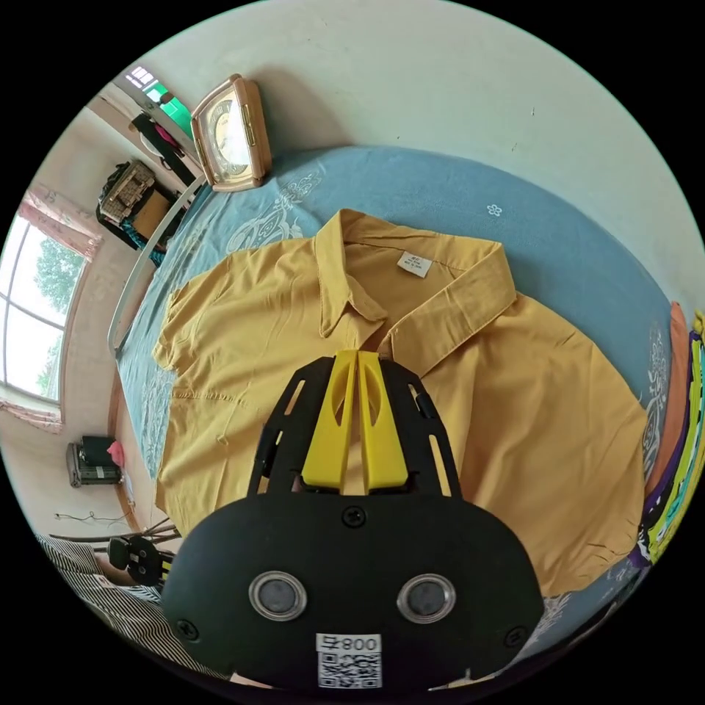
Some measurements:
The z-distance from the camera to the surface at <205, 308> is 35.9cm.
Looking through the camera, the surface at <236, 466> is about 26.3cm away.
The estimated depth of the surface at <521, 353> from the camera is 17.8cm.
The surface at <286, 286> has a depth from the camera of 29.3cm.
The estimated depth of the surface at <371, 285> from the camera is 25.3cm.
The estimated depth of the surface at <283, 320> from the camera is 28.5cm.
Judging by eye, the surface at <181, 355> is 35.1cm from the camera.
